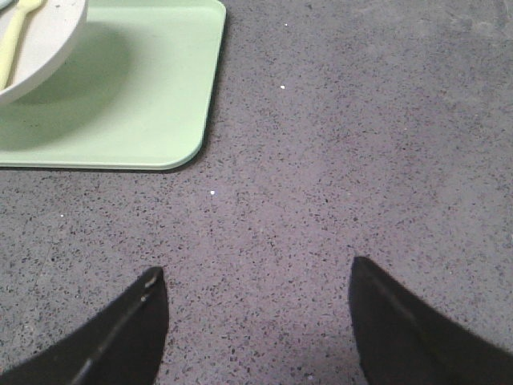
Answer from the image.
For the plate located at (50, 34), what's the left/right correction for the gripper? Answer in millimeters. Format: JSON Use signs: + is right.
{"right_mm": -183}

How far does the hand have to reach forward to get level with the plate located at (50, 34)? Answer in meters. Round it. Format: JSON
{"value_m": 0.27}

